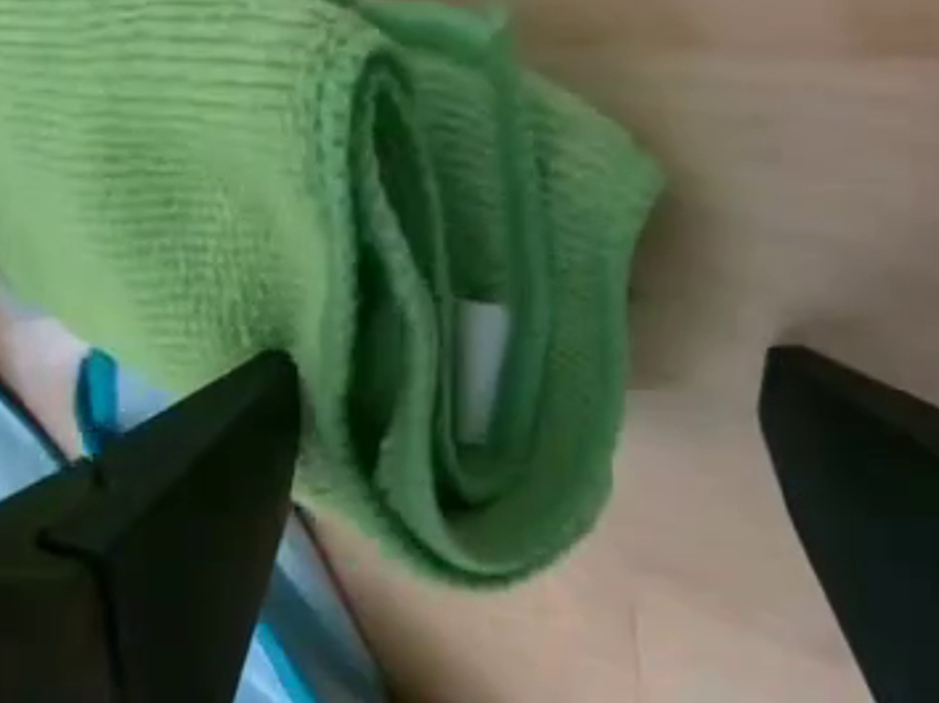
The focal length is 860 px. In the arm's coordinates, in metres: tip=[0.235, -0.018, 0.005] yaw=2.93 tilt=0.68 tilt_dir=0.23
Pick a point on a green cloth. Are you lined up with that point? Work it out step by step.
Green cloth: pixel (258, 155)
Where the gripper would land if it went straight down: (536, 373)
Gap right in the picture ≈ -0.033 m
Gap up in the picture ≈ 0.027 m
Picture right, in the arm's axes = (cos(yaw), sin(yaw)) = (cos(2.93), sin(2.93)) = (-0.978, 0.210)
Picture up, in the arm's axes = (-sin(yaw), cos(yaw)) = (-0.210, -0.978)
Move = gap right × picture right + gap up × picture up = -0.033 × (-0.978, 0.210) + 0.027 × (-0.210, -0.978) = (0.027, -0.033) m
New position = tip + move = (0.235, -0.018) + (0.027, -0.033) = (0.262, -0.051) m
Distance to move = √(0.027² + (-0.033)²) = 0.043 m
Lined up (within 0.02 m)? 0.043 ≥ 0.02, so no
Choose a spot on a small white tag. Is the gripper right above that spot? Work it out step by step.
Small white tag: pixel (481, 319)
Where the gripper would land if it went straight down: (536, 373)
Gap right in the picture ≈ -0.008 m
Gap up in the picture ≈ 0.007 m
Picture right, in the arm's axes = (cos(yaw), sin(yaw)) = (cos(2.93), sin(2.93)) = (-0.978, 0.210)
Picture up, in the arm's axes = (-sin(yaw), cos(yaw)) = (-0.210, -0.978)
Move = gap right × picture right + gap up × picture up = -0.008 × (-0.978, 0.210) + 0.007 × (-0.210, -0.978) = (0.006, -0.009) m
New position = tip + move = (0.235, -0.018) + (0.006, -0.009) = (0.241, -0.027) m
Distance to move = √(0.006² + (-0.009)²) = 0.011 m
Lined up (within 0.02 m)? 0.011 < 0.02, so yes
